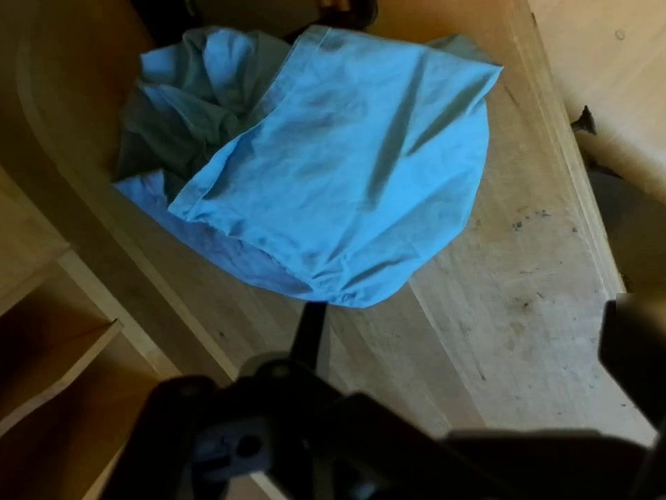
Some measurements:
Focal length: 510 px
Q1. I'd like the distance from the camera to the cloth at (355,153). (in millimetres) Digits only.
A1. 378

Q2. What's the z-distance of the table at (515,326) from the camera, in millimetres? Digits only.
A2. 517

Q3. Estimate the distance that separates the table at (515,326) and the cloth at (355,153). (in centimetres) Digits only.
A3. 26.9

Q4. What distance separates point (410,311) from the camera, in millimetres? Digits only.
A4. 546

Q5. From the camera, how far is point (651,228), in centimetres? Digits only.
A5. 117.0

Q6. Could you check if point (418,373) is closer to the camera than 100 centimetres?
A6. Yes

